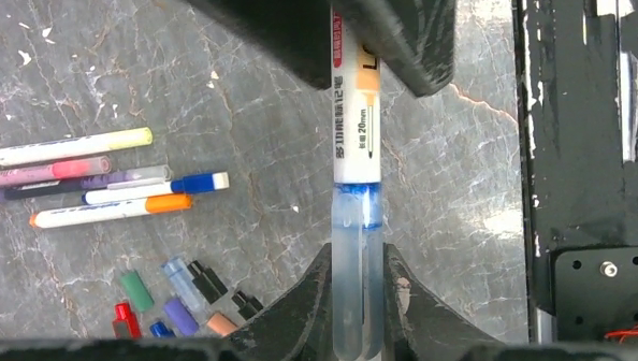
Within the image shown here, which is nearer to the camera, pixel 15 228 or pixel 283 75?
pixel 283 75

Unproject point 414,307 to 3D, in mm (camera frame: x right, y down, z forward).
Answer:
(19, 25, 90)

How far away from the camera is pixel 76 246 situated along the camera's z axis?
371 mm

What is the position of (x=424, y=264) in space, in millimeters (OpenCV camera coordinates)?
(76, 60, 325)

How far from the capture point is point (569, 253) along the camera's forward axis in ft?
0.99

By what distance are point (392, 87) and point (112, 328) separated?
282mm

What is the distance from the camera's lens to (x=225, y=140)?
0.34 m

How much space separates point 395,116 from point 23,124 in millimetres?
277

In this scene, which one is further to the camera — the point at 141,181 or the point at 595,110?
the point at 141,181

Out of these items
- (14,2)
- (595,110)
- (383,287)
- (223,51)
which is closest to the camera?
(383,287)

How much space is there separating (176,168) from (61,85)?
10.4cm

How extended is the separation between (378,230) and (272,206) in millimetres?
239

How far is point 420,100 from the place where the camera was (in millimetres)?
316

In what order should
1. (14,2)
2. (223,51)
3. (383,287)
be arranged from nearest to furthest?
(383,287), (223,51), (14,2)

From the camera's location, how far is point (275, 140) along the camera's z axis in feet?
1.10

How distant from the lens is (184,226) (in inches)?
13.94

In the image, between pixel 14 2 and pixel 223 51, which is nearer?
pixel 223 51

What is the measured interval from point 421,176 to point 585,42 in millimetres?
140

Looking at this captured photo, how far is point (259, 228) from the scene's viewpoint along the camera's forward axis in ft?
1.13

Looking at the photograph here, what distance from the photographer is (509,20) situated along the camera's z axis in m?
0.30

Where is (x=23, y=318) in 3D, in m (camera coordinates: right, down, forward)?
(-0.232, 0.109, 0.384)

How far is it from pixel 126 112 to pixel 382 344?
11.92 inches

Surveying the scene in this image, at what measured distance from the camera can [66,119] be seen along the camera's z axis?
1.190 ft
